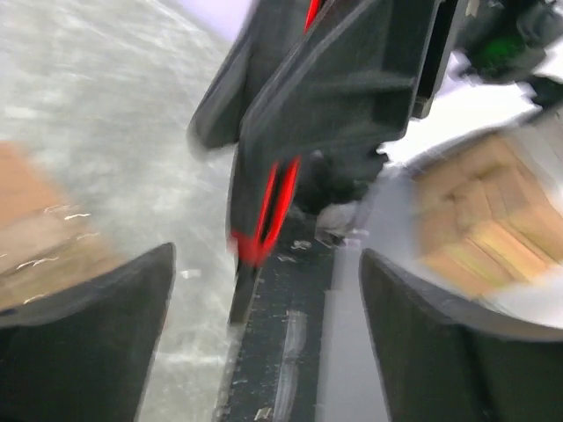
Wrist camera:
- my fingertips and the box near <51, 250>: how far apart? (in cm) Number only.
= 14.8
